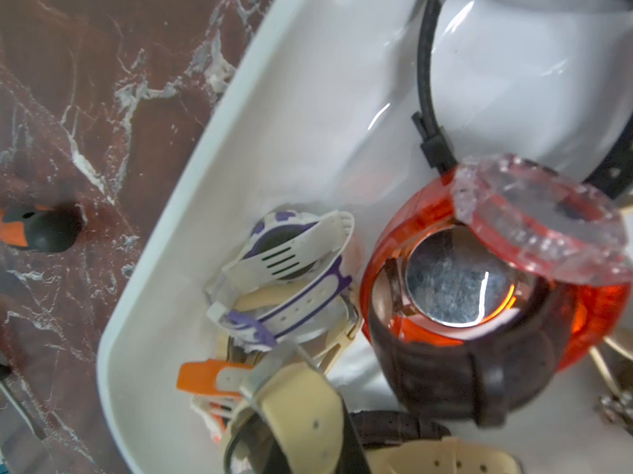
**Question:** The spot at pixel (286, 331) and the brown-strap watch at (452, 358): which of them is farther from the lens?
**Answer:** The spot at pixel (286, 331)

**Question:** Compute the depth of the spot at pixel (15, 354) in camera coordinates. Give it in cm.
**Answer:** 29.3 cm

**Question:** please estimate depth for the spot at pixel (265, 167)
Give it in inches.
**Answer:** 3.7 in

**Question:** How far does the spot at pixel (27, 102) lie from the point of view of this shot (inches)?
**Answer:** 7.8 in

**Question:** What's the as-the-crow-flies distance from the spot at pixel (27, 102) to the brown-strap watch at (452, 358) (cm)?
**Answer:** 28.9 cm

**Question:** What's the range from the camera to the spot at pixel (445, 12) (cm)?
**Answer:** 9.5 cm

